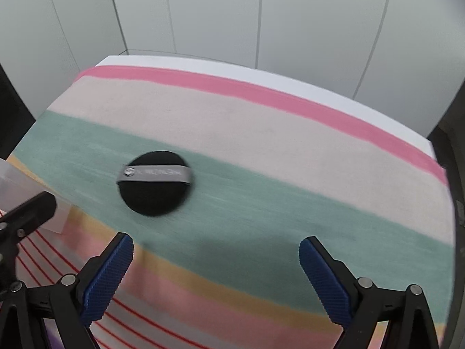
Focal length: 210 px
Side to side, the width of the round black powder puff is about 5 centimetres.
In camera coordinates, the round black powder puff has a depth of 14 centimetres.
